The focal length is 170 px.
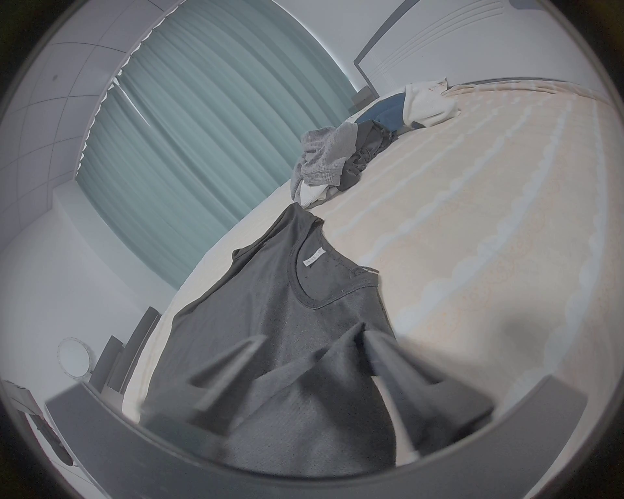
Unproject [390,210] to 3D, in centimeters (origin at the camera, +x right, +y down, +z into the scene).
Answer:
(9.6, -4.8, 19.2)

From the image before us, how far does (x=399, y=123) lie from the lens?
13.47 inches

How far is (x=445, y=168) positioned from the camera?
0.566 feet

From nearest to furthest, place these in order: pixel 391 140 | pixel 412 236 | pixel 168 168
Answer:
pixel 412 236, pixel 391 140, pixel 168 168

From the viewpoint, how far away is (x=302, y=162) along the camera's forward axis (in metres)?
0.419

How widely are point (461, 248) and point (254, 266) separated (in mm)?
325

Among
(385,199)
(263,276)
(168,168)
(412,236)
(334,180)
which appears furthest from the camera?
(168,168)

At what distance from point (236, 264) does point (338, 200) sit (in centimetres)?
27.5

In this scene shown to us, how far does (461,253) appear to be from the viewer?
0.326 feet

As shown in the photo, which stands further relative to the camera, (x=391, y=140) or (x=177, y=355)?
(x=391, y=140)

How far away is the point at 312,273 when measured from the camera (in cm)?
20.1

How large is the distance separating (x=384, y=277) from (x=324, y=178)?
0.242 meters

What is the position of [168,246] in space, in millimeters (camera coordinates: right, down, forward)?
(-1812, -46, 1737)

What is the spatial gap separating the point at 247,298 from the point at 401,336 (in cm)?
22.4

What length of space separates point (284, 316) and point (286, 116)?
1614 mm

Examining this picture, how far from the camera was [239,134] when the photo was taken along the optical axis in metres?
1.237

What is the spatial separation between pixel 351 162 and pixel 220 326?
1.340 ft

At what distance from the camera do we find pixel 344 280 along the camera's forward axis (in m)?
0.154

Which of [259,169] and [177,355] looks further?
[259,169]

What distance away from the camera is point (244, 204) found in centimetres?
158.9

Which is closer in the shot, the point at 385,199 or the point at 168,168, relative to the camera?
the point at 385,199

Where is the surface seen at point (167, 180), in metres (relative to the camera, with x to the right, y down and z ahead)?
(-1.494, -0.719, 1.341)

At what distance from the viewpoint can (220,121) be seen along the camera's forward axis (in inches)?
45.33
